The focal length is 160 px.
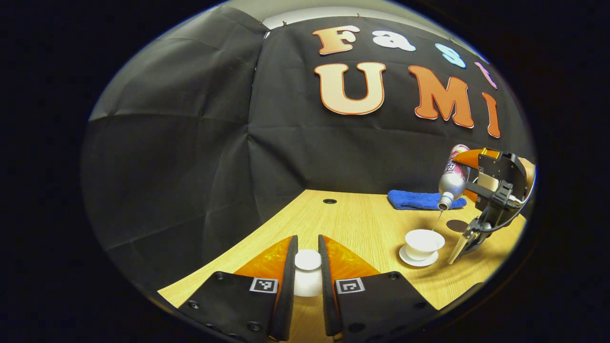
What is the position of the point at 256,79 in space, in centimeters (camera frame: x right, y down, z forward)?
(-24.8, -54.0, 59.7)

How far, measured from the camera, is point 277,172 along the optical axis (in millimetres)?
699

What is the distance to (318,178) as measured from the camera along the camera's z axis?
702 mm

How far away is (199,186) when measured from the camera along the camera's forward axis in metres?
0.40

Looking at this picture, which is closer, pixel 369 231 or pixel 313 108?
pixel 369 231

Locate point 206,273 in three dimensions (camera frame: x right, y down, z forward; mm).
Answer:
(-168, 191, 161)

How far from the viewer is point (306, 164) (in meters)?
0.70

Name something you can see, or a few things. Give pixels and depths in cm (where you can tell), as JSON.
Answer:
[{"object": "wooden table", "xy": [362, 224], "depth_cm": 39.8}, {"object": "white teacup lid", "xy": [308, 274]}]

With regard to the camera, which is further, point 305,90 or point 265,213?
point 265,213

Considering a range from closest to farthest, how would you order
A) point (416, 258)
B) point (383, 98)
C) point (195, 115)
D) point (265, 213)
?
point (416, 258), point (195, 115), point (383, 98), point (265, 213)

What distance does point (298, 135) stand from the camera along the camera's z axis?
665mm

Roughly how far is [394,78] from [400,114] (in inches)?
7.80

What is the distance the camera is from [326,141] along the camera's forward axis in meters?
0.64

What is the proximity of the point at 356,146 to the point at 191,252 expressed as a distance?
780 mm

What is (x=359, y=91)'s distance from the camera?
21.23 inches

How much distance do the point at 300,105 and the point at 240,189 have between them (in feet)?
1.66

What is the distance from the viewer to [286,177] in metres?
0.71

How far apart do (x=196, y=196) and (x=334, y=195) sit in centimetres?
55.1
